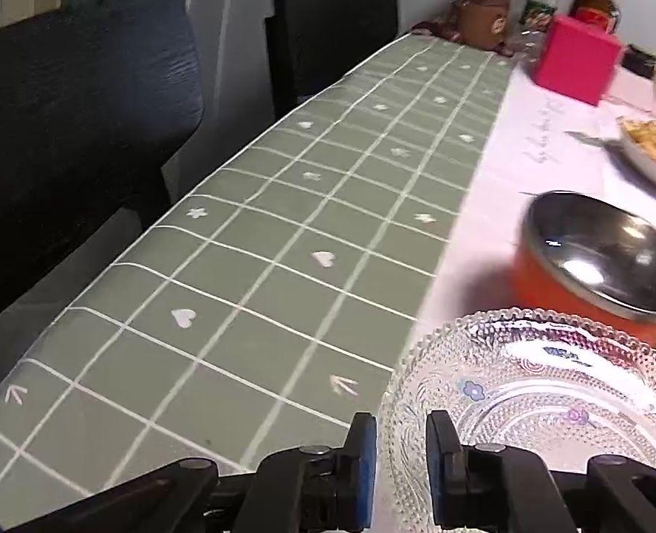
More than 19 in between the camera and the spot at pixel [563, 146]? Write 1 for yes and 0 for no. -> 1
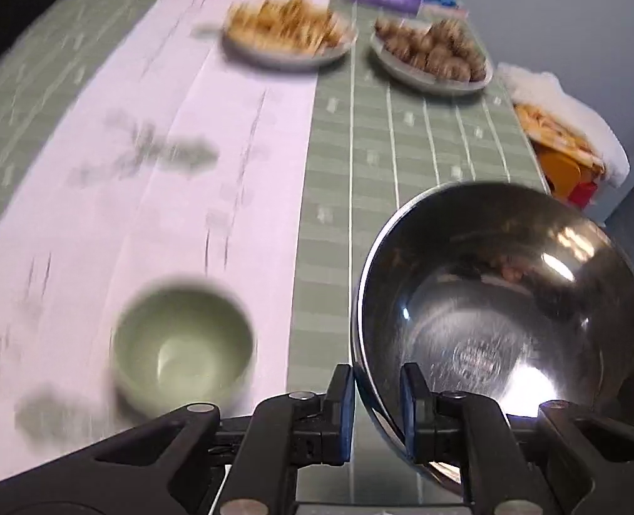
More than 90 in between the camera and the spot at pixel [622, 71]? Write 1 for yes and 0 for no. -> 0
